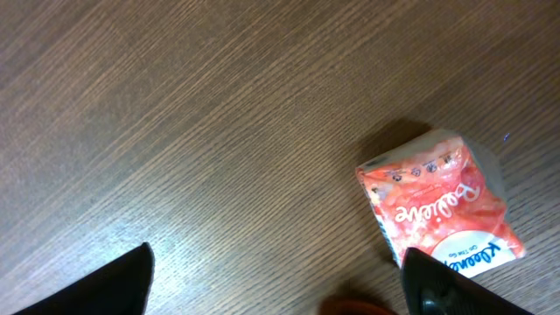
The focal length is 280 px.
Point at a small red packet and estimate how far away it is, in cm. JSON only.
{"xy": [440, 206], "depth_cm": 14.2}
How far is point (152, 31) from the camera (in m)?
0.202
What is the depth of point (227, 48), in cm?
19.2
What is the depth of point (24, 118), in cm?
22.3
